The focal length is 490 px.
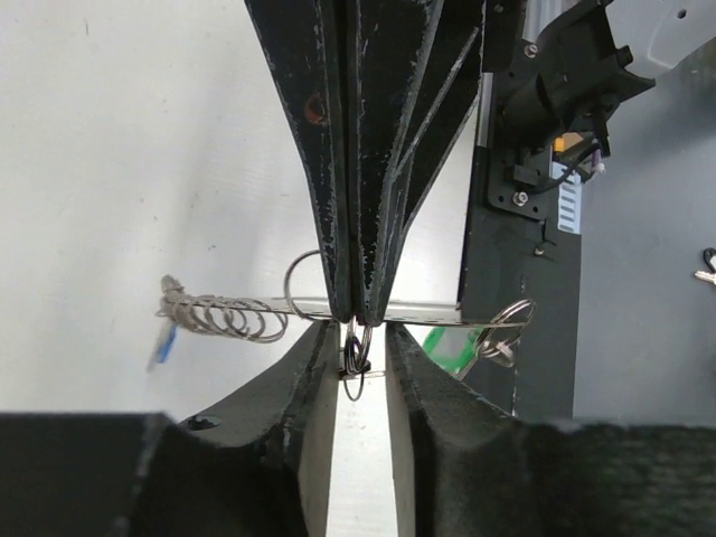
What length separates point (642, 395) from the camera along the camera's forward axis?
483 mm

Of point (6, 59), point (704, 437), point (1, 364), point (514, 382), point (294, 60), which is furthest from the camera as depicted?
point (514, 382)

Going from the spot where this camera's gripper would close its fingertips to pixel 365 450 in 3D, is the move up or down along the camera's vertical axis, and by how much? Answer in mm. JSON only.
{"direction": "down", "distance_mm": 125}

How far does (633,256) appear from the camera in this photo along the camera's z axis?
0.514 m

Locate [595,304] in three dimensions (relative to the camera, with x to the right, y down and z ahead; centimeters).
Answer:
(24.1, 3.7, 48.6)

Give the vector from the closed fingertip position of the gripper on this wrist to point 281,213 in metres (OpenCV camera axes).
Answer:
(-0.063, -0.065, 0.251)

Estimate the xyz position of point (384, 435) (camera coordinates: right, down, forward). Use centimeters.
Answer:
(2.1, 13.6, 39.2)

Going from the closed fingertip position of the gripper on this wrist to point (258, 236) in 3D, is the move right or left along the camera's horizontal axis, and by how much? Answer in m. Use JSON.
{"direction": "left", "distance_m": 0.080}

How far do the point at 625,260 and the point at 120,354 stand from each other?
0.487m

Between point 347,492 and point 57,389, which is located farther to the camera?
point 347,492

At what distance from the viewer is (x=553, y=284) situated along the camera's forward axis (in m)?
0.473

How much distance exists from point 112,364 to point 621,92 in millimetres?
439

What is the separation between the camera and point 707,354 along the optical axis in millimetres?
523

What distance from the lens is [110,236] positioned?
0.357 meters

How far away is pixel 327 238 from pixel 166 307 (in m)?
0.281

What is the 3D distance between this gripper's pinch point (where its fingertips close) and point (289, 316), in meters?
0.243

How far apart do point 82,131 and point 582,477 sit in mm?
417

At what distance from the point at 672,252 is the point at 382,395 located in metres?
0.379

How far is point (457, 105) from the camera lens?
0.452 feet

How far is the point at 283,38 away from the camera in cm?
9.8

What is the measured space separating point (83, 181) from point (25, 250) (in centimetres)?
6.2

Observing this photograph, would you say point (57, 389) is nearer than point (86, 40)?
Yes

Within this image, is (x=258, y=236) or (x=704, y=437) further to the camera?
(x=258, y=236)

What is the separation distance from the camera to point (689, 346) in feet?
1.694

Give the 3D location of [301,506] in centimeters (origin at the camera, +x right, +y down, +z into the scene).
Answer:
(-0.7, 3.0, 6.1)

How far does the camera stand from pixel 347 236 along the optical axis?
11.5 cm

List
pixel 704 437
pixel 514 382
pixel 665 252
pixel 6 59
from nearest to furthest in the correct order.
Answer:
pixel 704 437
pixel 6 59
pixel 514 382
pixel 665 252
